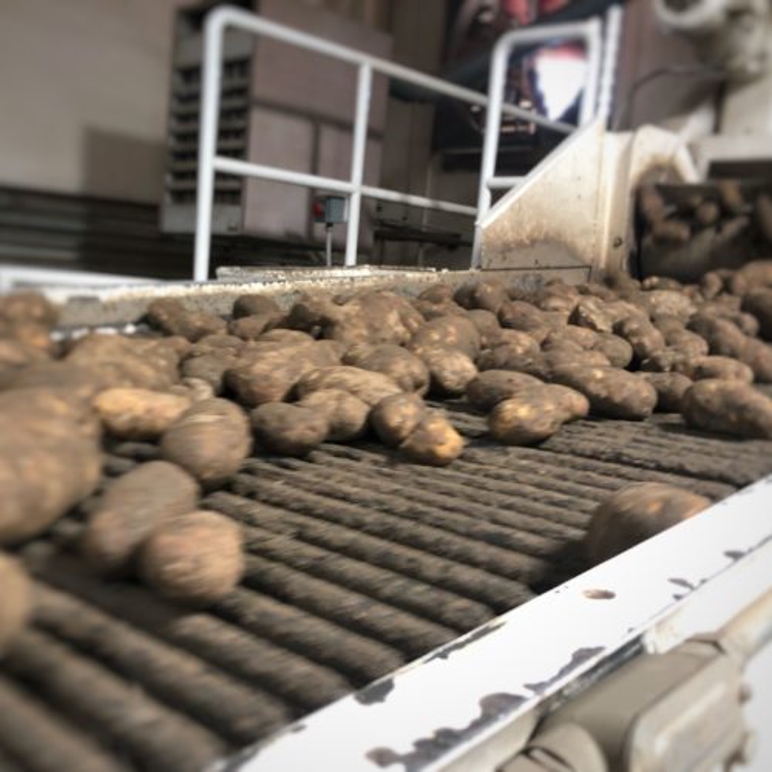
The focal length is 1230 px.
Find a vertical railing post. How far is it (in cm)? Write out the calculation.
Pixel: (209, 139)
Endpoints: (199, 278), (215, 10)
Apparent size = sqrt((215 - 199)**2 + (278 - 10)**2) = 268 px
True size ~ 90.0 cm
Depth = focal length * true size / apparent size = 1230 * 90.0 / 268 = 413.1 cm
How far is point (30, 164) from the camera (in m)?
5.75
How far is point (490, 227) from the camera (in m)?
4.40
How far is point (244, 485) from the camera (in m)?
2.53
